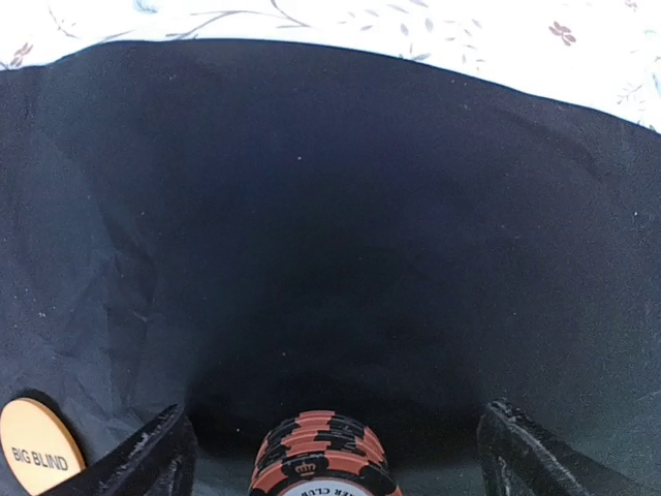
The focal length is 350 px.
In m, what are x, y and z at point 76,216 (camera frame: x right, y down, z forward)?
(-0.087, -0.010, 0.098)

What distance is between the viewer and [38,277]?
9.6 cm

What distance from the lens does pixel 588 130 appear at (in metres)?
0.108

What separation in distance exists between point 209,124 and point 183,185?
21mm

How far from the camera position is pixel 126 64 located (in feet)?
0.343

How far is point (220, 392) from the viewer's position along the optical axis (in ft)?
0.310

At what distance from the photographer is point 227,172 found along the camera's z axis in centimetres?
10.1

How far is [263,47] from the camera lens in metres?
0.106

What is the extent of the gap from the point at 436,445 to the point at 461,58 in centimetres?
13.3

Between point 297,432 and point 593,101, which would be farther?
point 593,101

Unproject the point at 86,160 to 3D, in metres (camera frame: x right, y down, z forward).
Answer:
(-0.086, -0.030, 0.100)

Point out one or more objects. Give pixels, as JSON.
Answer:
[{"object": "orange big blind disc", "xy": [40, 447]}]

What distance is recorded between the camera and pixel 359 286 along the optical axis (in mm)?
99

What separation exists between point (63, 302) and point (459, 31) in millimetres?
174

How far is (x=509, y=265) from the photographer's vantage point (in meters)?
0.101

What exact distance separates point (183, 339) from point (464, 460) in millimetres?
97
